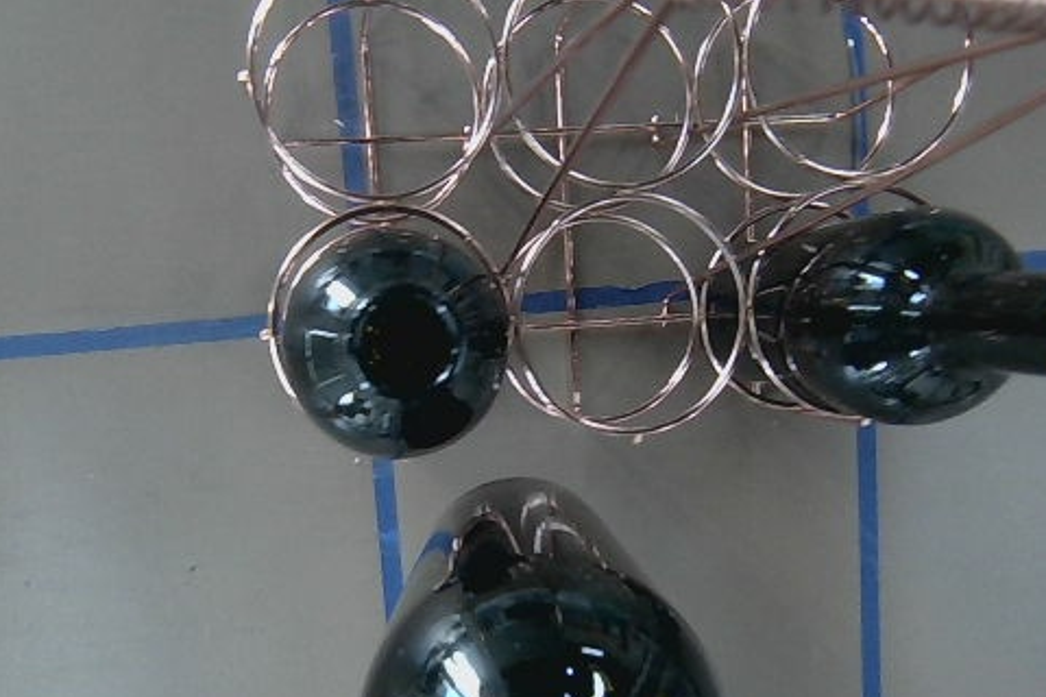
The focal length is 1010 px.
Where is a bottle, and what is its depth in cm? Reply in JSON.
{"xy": [896, 319], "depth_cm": 30.5}
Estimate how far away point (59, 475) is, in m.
0.462
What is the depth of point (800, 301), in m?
0.343
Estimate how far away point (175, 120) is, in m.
0.446
